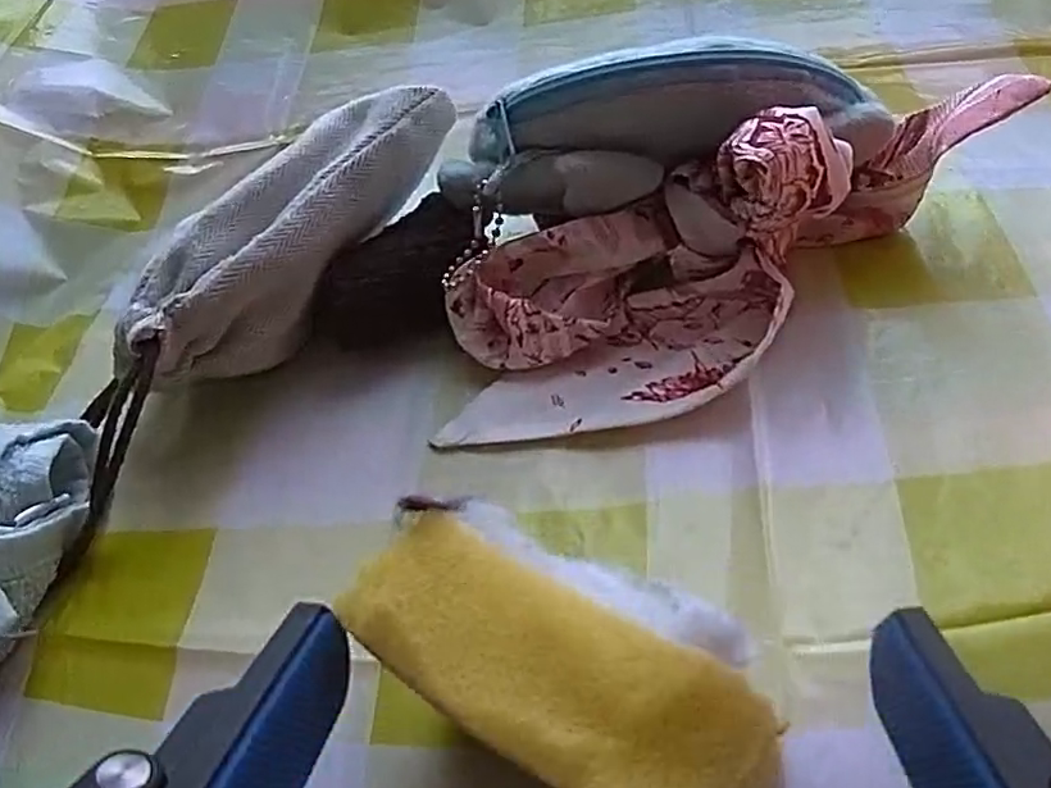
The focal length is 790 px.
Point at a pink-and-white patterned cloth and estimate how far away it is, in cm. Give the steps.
Position in the image: (632, 314)
Edges: (692, 164), (776, 331)
Apparent size = √((776 − 692)² + (331 − 164)²) = 187 px
True size ≈ 4.8 cm
Depth = focal length × true size / apparent size = 790 × 4.8 / 187 = 20.3 cm
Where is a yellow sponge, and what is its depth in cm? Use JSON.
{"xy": [638, 725], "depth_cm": 10.2}
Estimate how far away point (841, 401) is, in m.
0.181
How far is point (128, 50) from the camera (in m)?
0.349
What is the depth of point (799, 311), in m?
0.204
